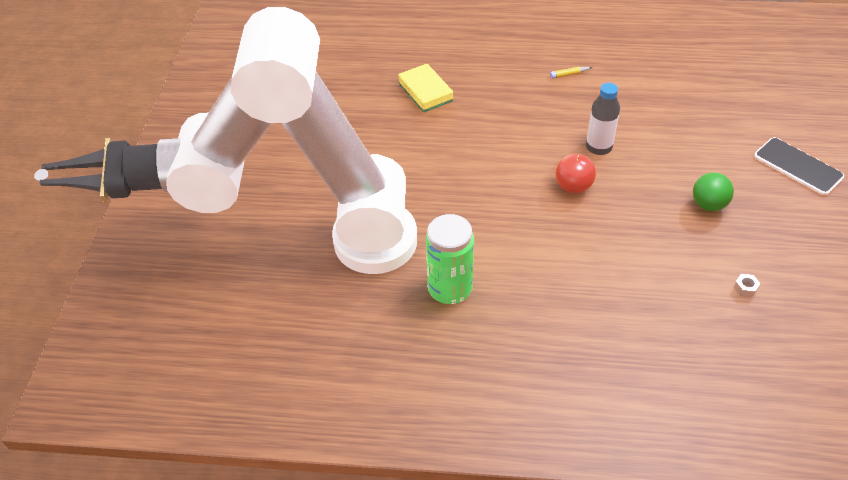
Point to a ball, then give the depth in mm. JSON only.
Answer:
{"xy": [713, 191], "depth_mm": 1412}

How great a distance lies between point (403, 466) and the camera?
116.6cm

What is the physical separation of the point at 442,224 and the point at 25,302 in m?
1.535

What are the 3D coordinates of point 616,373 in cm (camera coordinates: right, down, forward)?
(28.7, 19.9, 125.4)

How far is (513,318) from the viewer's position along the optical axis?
1.324 meters

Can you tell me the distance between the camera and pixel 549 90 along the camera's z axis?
5.520 feet

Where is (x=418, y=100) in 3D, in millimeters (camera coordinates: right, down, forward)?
(-11, -273, 1645)

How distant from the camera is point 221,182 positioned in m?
1.275

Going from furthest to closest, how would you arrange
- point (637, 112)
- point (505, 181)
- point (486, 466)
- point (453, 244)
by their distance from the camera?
point (637, 112) → point (505, 181) → point (453, 244) → point (486, 466)

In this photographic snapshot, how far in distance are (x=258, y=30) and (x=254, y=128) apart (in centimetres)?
14.5

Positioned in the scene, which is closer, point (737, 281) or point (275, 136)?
point (737, 281)

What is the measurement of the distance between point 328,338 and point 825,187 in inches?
35.56

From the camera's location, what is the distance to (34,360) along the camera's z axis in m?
2.177

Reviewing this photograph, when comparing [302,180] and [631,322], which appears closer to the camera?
[631,322]

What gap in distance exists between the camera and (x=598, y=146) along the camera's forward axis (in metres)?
1.543

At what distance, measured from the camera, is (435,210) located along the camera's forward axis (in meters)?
1.479

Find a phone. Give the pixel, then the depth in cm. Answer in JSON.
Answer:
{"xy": [799, 166], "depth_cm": 151.3}

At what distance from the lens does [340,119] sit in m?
1.211

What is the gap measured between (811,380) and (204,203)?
0.951 metres
